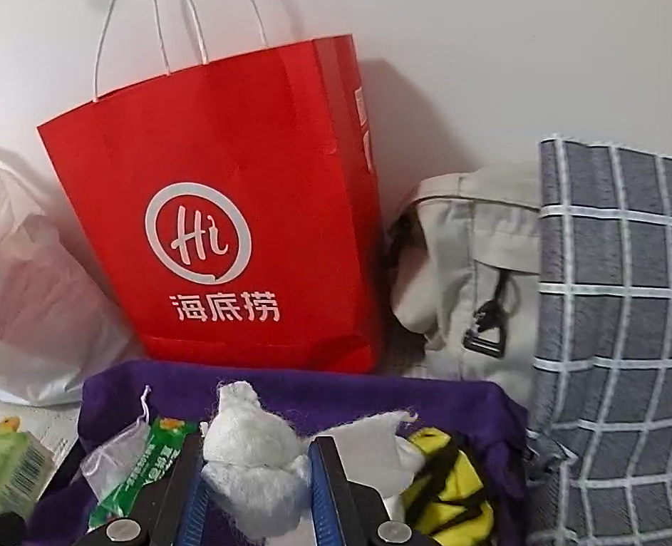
Question: Could you estimate how far the spot at pixel (58,28) is from the camera?
Answer: about 336 millimetres

Question: How far from the camera would you say the spot at pixel (68,338) is?
Answer: about 356 millimetres

Question: Depth to the spot at pixel (364,276), please.
Answer: about 316 millimetres

